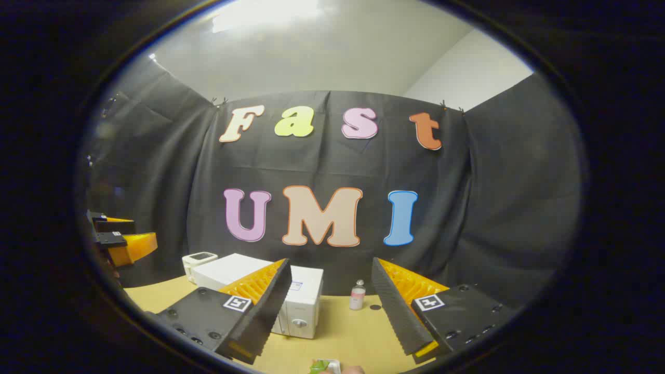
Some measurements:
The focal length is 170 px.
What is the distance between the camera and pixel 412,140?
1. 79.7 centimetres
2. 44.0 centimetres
1.
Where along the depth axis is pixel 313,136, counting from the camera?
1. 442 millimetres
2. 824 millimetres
2.
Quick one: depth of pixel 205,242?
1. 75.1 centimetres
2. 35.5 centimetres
1.
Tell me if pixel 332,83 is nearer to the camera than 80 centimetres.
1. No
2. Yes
1.
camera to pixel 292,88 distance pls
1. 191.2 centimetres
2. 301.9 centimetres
1.
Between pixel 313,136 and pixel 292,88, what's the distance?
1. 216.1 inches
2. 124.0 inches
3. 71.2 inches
3.
